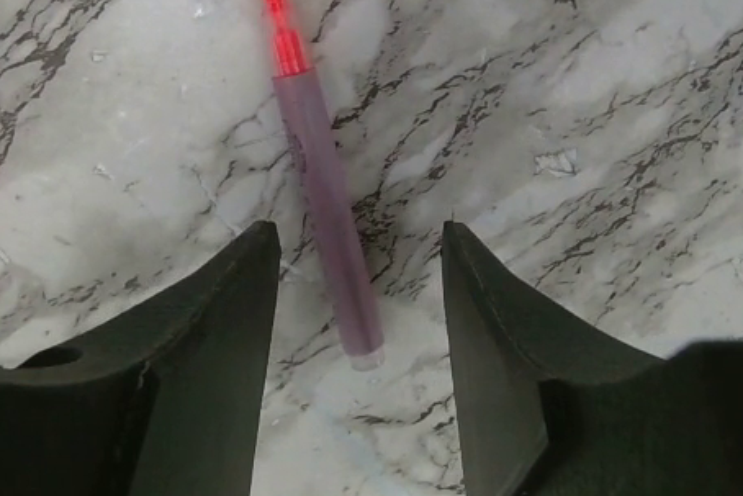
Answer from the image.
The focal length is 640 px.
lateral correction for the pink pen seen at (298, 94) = left
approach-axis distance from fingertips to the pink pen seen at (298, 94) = 32 millimetres
